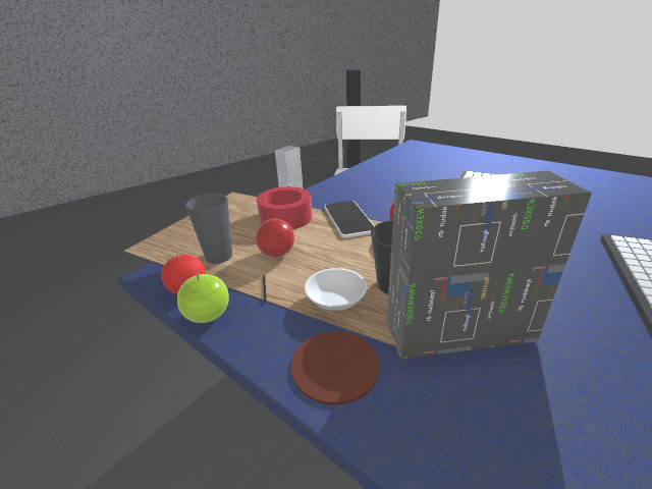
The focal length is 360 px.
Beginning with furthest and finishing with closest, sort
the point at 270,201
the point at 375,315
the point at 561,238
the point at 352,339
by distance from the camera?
1. the point at 270,201
2. the point at 375,315
3. the point at 352,339
4. the point at 561,238

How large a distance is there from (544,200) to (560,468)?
0.241m

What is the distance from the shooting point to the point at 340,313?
503 mm

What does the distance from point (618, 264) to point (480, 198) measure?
1.253ft

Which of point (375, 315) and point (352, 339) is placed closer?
point (352, 339)

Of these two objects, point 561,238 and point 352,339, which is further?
point 352,339

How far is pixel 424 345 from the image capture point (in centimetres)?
42.3

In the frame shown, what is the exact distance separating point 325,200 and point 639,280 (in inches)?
22.51

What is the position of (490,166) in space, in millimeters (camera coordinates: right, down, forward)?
(448, -212, 987)

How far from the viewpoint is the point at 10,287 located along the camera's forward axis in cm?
217.6

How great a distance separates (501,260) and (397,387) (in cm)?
17.6

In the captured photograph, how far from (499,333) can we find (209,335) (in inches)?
14.30

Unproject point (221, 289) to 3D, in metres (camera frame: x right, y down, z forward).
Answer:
(-0.140, 0.061, 0.485)

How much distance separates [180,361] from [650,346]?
5.400ft

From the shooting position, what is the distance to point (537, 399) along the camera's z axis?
38.0cm

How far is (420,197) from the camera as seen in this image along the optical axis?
350 millimetres

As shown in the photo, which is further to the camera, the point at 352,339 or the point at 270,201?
the point at 270,201

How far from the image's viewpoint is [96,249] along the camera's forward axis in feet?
8.312

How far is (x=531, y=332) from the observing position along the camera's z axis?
1.428ft

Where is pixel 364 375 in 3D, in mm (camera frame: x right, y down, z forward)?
(43, 148, 410)

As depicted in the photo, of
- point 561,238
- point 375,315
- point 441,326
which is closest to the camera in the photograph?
point 561,238

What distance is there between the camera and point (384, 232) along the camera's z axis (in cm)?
54.3

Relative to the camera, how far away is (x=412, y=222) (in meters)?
0.343
